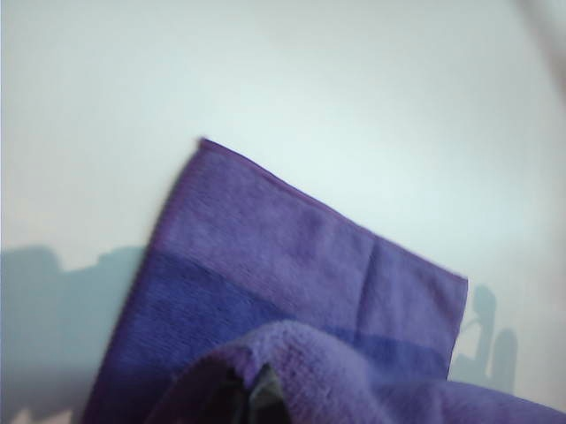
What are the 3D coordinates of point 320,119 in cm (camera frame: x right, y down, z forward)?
(1.9, -5.9, 25.1)

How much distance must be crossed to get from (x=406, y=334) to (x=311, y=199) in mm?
142

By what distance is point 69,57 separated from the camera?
0.16 m

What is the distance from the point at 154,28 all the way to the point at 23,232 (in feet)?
0.33

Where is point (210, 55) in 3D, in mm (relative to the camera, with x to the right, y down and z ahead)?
(-39, -78, 199)

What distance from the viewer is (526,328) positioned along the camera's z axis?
49.8 centimetres

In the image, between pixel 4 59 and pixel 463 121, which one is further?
pixel 463 121

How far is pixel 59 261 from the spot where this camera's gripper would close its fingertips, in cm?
10.1

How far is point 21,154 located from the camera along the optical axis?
146 mm

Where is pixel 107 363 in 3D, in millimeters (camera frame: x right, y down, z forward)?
(-75, 62, 166)

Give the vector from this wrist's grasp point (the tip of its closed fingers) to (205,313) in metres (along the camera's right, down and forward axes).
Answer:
(-0.032, 0.011, 0.100)

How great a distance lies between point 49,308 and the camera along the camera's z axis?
0.15 metres

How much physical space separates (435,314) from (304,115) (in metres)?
0.21

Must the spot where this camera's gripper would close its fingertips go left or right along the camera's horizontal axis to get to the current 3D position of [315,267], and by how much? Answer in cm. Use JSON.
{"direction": "right", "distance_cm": 2.4}

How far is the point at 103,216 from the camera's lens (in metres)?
0.17

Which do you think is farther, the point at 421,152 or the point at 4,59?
the point at 421,152

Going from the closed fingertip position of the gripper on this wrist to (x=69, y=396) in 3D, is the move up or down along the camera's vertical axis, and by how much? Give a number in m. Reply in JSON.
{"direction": "down", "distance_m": 0.034}

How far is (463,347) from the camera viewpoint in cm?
38.3

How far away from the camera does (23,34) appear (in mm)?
146

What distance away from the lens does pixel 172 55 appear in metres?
0.18

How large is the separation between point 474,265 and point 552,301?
0.857 ft

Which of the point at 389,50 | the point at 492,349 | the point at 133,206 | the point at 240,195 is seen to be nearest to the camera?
the point at 133,206

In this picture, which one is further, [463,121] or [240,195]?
[463,121]

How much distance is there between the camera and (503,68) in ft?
1.46

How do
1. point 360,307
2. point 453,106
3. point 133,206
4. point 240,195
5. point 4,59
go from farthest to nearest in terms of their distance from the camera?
1. point 453,106
2. point 360,307
3. point 240,195
4. point 133,206
5. point 4,59

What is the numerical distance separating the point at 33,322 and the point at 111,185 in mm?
59

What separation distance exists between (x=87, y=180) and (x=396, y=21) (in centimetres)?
25.4
